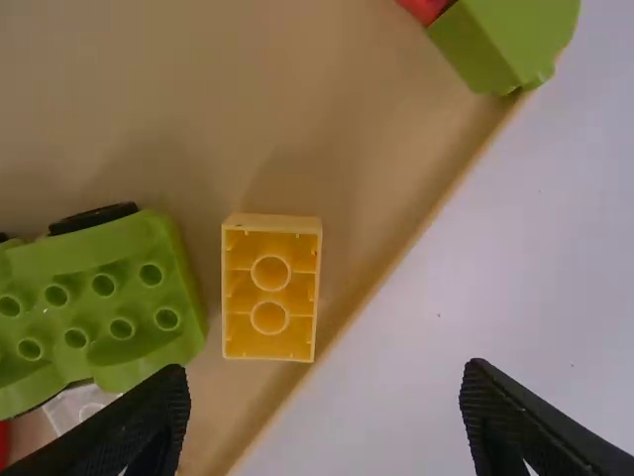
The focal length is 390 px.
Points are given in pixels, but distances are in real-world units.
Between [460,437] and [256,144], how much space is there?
0.161 metres

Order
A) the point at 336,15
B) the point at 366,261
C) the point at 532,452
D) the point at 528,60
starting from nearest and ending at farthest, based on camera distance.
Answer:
the point at 532,452
the point at 528,60
the point at 336,15
the point at 366,261

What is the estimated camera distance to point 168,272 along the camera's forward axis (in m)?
0.128

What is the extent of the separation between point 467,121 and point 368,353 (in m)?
0.102

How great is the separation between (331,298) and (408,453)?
0.090m

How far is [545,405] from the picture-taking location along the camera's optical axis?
0.229ft

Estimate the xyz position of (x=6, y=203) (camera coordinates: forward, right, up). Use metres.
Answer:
(0.144, -0.120, 0.014)

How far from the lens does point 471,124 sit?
5.53 inches

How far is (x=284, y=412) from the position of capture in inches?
6.80

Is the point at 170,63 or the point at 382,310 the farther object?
the point at 382,310

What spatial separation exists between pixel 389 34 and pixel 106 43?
0.316 ft

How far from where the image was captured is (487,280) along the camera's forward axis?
16.0 cm

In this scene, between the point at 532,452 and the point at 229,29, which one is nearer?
the point at 532,452

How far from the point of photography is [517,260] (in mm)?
158

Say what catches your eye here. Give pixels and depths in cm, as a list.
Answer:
- yellow block [269,288]: 12.9 cm
- green wheeled block [104,298]: 12.8 cm

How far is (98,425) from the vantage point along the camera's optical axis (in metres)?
0.063

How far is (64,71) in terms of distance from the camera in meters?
0.132

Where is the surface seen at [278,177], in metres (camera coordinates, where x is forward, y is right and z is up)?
(0.143, -0.017, 0.024)
